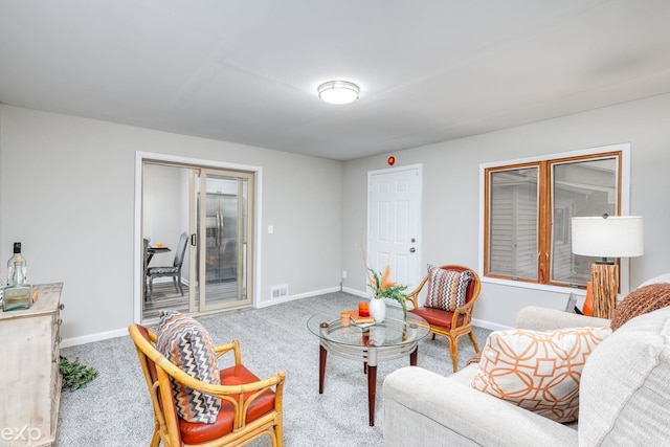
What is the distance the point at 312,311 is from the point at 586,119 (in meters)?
3.80

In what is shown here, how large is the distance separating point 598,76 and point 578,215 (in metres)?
1.41

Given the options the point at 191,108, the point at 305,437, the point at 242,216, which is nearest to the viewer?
the point at 305,437

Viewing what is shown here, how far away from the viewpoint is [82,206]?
337 centimetres

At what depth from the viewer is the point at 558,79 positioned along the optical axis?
2.40m

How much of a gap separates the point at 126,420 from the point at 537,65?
3.58 metres

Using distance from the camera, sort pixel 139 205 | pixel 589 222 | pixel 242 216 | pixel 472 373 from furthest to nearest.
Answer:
1. pixel 242 216
2. pixel 139 205
3. pixel 589 222
4. pixel 472 373

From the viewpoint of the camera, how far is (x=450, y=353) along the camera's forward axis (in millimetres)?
2865

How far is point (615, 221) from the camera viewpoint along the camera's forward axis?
7.48ft

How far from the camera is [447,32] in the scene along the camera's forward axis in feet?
5.99

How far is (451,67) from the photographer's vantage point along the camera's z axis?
2.24m

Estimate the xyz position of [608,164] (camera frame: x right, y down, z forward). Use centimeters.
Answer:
(257, -55, 304)

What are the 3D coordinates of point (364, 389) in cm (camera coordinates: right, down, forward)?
(22, 125, 244)

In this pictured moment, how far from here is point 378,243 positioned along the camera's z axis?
5.12 m

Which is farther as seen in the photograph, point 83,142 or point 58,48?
point 83,142

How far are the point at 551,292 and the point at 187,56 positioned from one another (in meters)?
3.88

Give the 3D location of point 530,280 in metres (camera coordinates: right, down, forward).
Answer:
(2.14, 0.62, 3.55)

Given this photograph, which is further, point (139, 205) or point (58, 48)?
point (139, 205)

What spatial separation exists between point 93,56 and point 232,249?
2.99 meters

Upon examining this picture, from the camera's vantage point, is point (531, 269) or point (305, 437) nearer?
point (305, 437)

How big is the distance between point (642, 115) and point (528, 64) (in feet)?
4.90

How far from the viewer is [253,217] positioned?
15.6 feet

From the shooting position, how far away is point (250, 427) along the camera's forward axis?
1434mm
